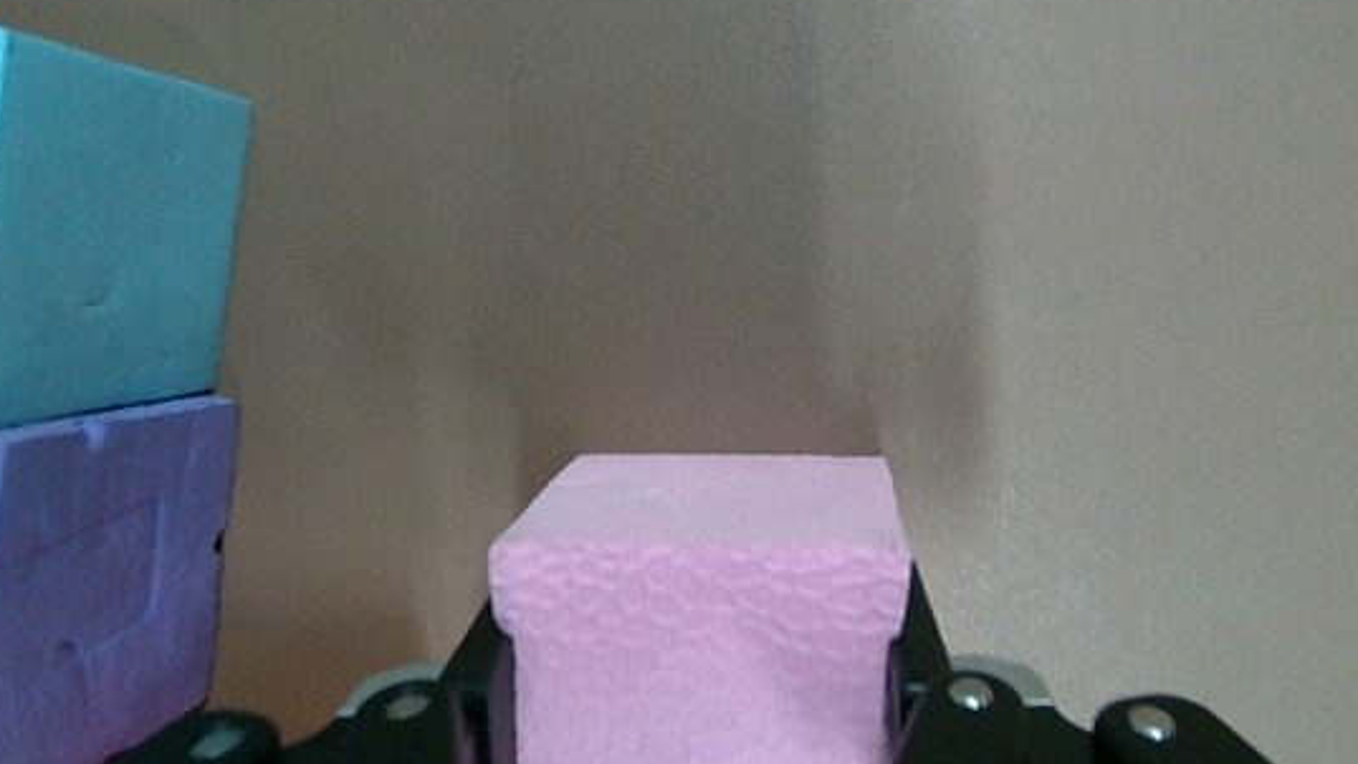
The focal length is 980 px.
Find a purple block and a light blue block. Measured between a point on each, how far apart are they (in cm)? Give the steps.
Purple block: at (94, 517), depth ≈ 15.8 cm
Light blue block: at (99, 163), depth ≈ 16.0 cm
Gap across the image ≈ 5.8 cm
Depth gap = 16.0 - 15.8 = 0.2 cm
Straight-line distance = sqrt(gap across the image^2 + depth gap^2) = sqrt(5.8^2 + 0.2^2) = 5.8 cm
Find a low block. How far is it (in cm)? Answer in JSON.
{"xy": [701, 610], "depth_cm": 12.7}
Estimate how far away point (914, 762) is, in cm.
10.0
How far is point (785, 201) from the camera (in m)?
0.195
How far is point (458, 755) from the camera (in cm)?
10.5
